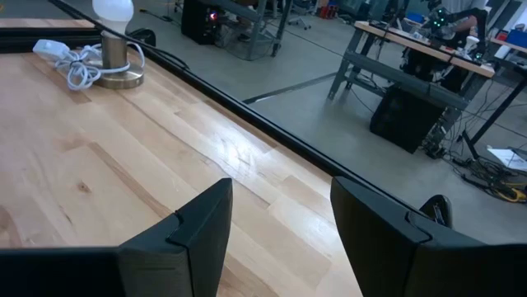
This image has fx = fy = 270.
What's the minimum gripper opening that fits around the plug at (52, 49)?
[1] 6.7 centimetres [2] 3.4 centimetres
2
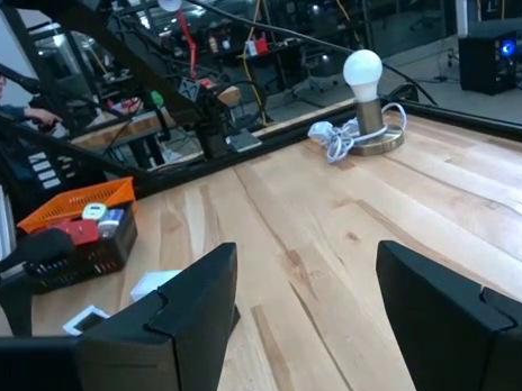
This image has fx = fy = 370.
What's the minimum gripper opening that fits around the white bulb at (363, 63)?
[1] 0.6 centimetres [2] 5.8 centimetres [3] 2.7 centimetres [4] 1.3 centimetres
2
